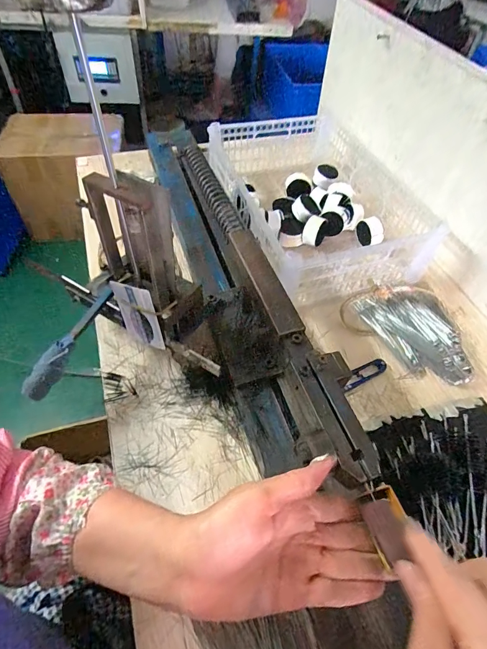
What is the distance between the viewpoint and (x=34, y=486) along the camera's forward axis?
0.279 meters

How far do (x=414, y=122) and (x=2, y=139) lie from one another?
55.20 inches

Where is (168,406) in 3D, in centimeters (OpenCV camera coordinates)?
(-9.7, 10.7, 47.5)

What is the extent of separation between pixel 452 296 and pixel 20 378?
1.296 m

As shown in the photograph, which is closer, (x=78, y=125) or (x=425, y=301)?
(x=425, y=301)

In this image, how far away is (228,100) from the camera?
2.070 metres

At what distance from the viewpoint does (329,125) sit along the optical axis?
77.0cm

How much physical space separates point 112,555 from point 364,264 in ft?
1.554

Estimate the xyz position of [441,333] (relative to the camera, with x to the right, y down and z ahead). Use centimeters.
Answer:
(28.8, 1.3, 53.0)

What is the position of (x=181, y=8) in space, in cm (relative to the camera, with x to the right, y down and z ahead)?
(-24.2, -123.6, 142.9)

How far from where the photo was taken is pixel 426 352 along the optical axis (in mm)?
532

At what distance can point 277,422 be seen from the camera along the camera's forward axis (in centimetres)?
43.3

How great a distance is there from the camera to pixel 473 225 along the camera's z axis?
1.911 ft

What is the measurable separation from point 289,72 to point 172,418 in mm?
2006

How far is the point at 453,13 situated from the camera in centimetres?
168.2

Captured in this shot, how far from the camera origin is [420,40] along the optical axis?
1.830 ft

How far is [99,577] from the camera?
0.846ft

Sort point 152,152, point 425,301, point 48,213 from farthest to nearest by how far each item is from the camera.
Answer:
point 48,213 > point 152,152 > point 425,301

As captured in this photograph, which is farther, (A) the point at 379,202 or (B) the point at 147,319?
(A) the point at 379,202

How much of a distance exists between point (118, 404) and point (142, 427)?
0.048 metres

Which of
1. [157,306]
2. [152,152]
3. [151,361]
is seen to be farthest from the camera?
[152,152]

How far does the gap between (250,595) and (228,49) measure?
1913 mm
